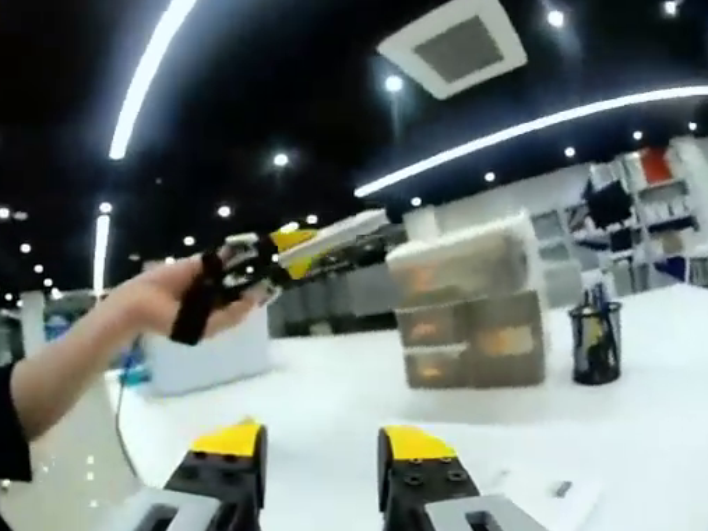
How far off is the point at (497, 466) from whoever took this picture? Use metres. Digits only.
0.194
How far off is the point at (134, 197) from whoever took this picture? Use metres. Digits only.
3.225
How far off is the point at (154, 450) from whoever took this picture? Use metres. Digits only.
0.281
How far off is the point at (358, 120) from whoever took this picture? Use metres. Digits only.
2.957
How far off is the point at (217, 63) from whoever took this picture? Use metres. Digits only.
1.795
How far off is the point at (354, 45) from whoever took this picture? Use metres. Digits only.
1.913
